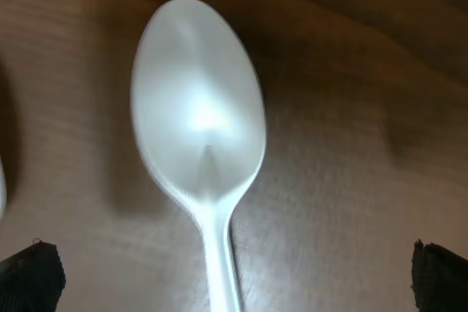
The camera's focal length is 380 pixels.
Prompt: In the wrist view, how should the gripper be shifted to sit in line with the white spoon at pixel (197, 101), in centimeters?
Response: left by 0.9 cm, then up by 3.3 cm

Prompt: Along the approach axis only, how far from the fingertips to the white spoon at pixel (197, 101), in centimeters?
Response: 2.9 cm

